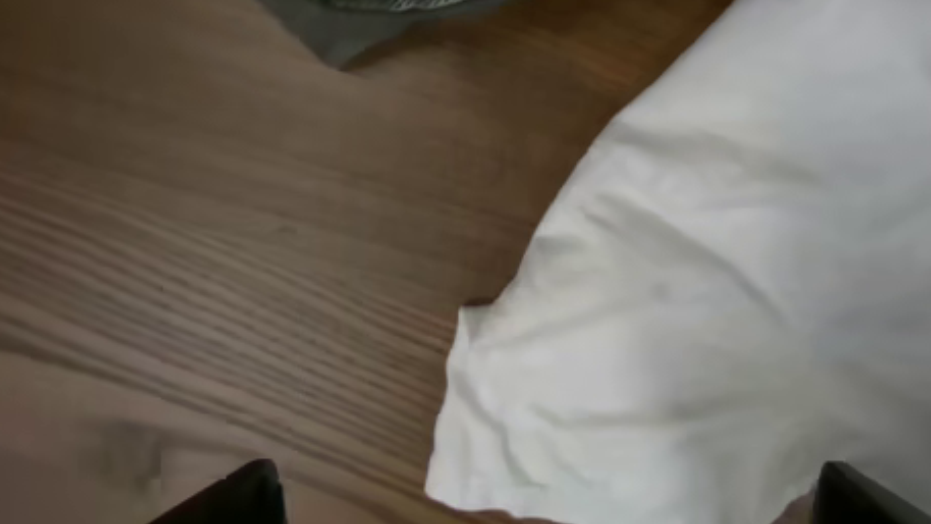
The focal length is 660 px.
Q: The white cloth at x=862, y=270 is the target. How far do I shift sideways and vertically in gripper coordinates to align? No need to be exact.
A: Go 14 cm right and 6 cm down.
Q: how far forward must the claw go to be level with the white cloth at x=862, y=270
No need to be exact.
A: 19 cm from the fingertips.
